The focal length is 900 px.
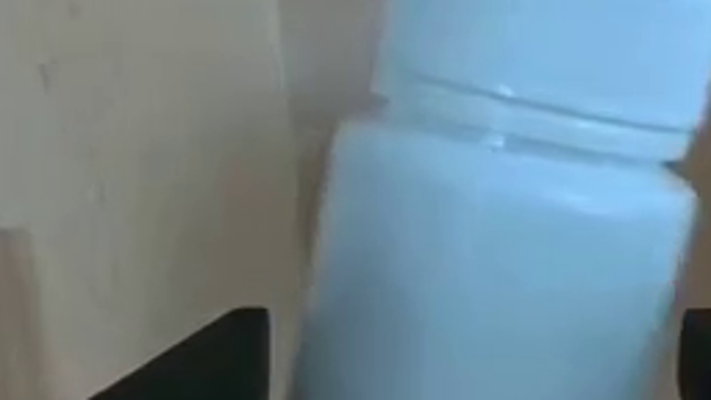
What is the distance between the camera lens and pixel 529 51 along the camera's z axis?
8.5 centimetres

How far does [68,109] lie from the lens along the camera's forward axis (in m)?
0.137

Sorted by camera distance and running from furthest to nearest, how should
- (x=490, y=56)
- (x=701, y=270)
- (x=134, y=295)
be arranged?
(x=134, y=295), (x=701, y=270), (x=490, y=56)

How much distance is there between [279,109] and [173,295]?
3.3cm

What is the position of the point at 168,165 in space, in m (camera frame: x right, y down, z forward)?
(-0.027, -0.005, 0.135)

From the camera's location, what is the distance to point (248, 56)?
0.129m

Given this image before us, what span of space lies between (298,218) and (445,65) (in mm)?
48

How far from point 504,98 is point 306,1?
0.157 feet

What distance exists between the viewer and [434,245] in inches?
3.48

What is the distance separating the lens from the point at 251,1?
127mm

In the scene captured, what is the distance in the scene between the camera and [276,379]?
135 mm

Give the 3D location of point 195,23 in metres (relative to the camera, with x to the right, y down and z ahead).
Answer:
(-0.022, -0.025, 0.130)

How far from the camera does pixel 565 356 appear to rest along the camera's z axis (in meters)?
0.090

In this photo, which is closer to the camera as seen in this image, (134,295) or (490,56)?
(490,56)

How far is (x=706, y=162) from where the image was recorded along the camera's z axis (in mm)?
116

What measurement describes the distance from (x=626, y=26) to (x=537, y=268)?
24 mm

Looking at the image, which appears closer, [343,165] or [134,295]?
[343,165]

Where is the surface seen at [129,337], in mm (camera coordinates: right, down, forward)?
(-34, 21, 141)

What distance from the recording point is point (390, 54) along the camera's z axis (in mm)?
95

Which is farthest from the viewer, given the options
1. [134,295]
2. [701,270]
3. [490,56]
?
[134,295]

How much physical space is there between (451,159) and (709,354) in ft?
0.121
